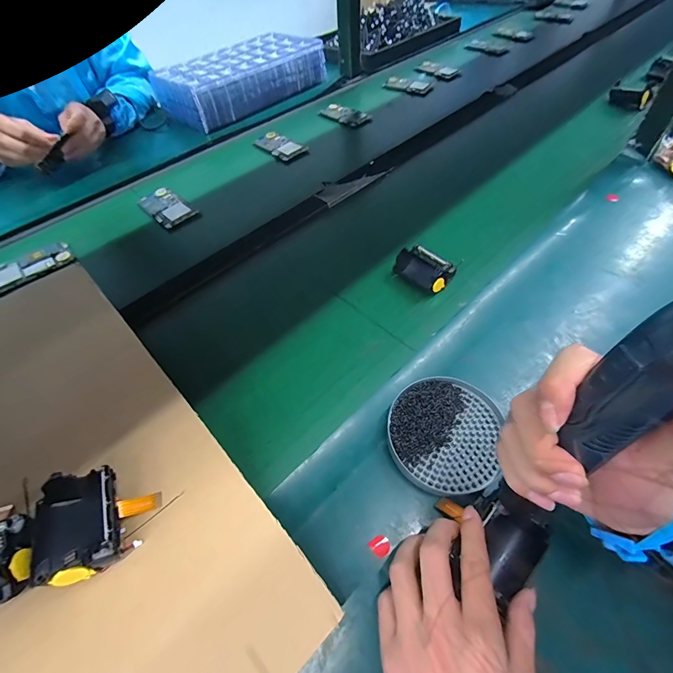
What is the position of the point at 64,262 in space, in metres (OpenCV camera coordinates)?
(-0.424, -0.115, 0.552)

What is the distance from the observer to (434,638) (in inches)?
8.86

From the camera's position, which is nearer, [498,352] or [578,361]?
[578,361]

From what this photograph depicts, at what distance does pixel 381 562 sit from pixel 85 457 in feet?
0.890

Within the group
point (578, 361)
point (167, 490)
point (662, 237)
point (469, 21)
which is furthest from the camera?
point (469, 21)

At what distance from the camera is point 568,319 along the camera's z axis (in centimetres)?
43.4

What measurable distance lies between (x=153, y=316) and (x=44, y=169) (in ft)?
1.572

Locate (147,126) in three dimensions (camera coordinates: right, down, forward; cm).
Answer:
(-45.3, -50.2, 84.9)

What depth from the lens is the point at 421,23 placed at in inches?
40.99

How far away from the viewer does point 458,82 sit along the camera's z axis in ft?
3.096

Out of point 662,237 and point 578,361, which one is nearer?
point 578,361

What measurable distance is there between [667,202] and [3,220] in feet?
3.647

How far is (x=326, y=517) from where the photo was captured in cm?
31.8

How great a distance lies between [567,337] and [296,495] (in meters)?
0.355

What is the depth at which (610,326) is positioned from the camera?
1.415ft

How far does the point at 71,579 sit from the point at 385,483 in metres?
0.250

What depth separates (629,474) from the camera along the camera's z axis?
7.53 inches

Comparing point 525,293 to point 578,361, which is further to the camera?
point 525,293

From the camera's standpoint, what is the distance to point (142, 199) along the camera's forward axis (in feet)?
2.119

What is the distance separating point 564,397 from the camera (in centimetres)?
18.1

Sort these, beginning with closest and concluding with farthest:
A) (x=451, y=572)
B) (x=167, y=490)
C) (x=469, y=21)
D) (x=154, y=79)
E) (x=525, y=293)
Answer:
1. (x=451, y=572)
2. (x=167, y=490)
3. (x=525, y=293)
4. (x=154, y=79)
5. (x=469, y=21)

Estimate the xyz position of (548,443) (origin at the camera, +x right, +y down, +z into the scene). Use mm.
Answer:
(117, 59, 196)

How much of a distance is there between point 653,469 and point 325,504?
0.786 ft
